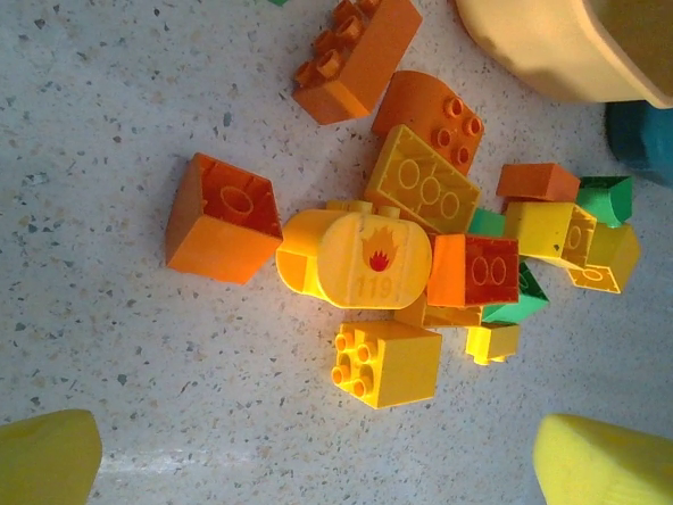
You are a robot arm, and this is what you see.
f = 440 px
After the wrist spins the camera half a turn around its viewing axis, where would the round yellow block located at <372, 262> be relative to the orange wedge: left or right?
left
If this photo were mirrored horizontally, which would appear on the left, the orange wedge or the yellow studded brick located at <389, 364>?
the yellow studded brick
